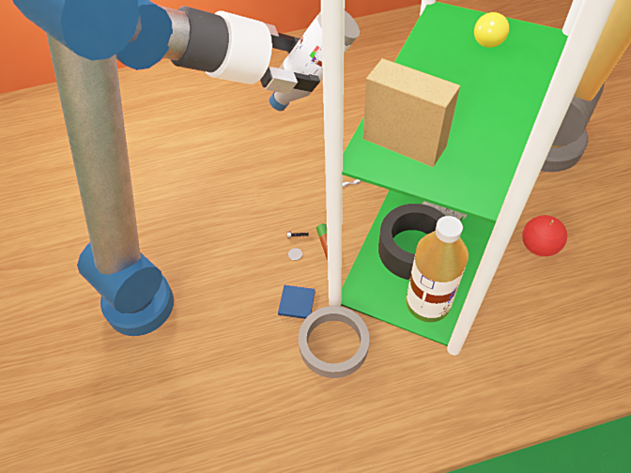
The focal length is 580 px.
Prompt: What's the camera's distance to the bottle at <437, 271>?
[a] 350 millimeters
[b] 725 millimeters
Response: [b]

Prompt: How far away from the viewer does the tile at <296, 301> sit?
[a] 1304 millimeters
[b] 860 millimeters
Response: [b]

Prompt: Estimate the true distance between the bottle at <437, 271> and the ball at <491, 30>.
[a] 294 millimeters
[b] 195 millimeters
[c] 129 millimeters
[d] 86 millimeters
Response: [a]

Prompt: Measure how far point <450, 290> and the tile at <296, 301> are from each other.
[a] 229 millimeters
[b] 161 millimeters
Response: [a]

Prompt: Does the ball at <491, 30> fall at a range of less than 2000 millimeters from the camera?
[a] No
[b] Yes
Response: [b]

